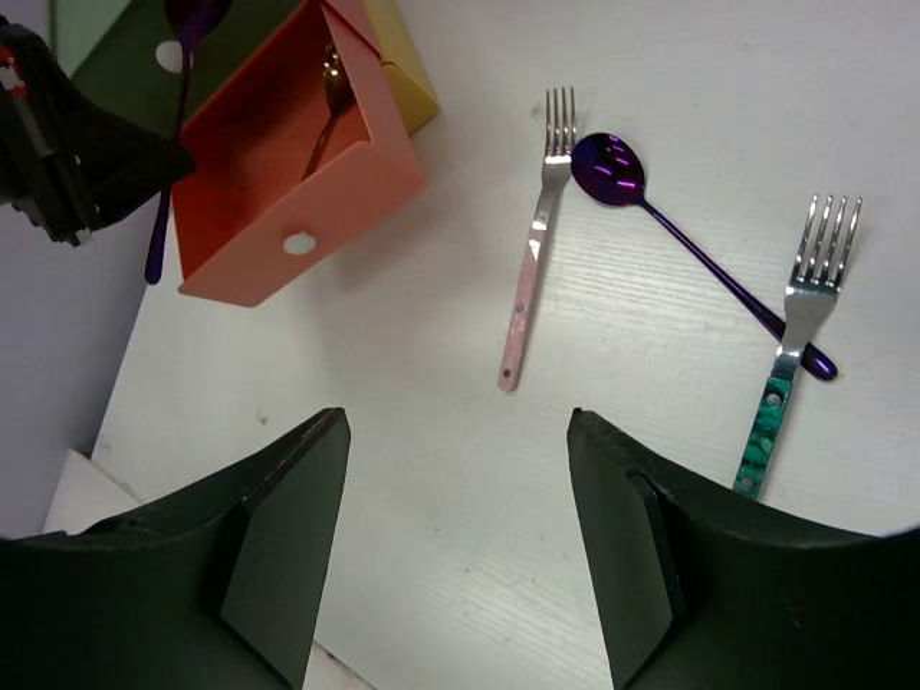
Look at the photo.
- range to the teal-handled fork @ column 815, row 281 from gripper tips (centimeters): 25.1
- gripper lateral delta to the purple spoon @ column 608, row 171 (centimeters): right: 9.6
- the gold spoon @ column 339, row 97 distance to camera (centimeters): 41.9
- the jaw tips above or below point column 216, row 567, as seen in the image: above
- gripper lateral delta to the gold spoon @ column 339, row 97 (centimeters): left: 8.8
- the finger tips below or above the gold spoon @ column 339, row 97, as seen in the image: below
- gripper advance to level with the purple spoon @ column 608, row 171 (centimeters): 23.8
